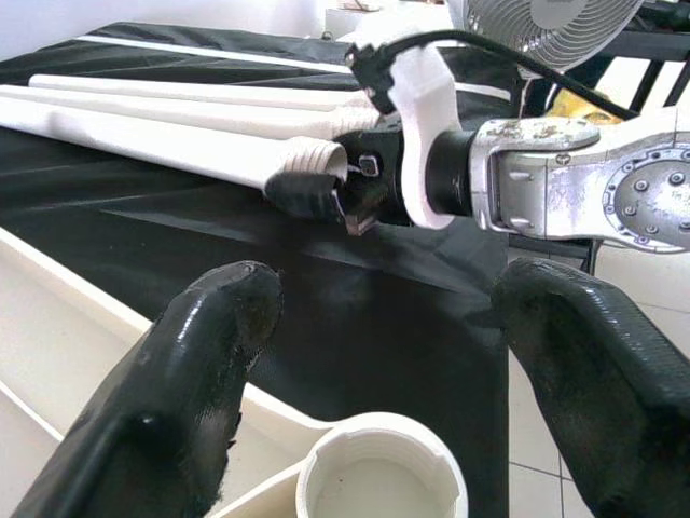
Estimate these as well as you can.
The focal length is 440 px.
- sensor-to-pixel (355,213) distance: 24.9 cm.
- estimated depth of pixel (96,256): 30.7 cm.
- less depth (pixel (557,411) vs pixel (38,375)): Pixel (557,411).
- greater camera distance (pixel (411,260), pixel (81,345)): Pixel (411,260).
